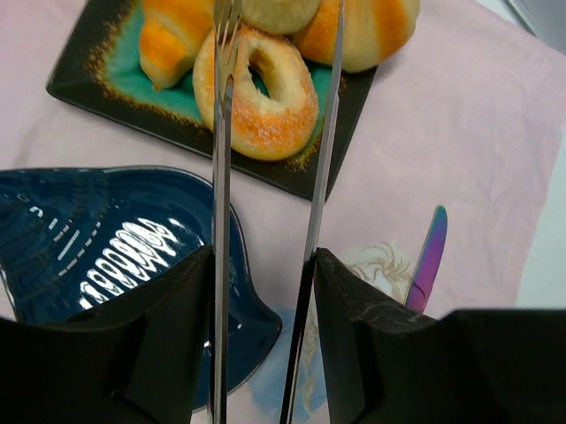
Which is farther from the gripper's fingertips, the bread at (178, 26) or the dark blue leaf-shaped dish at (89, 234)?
The bread
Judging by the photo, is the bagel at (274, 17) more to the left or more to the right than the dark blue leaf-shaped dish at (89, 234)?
Right
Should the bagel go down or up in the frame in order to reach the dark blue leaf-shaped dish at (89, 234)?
Down
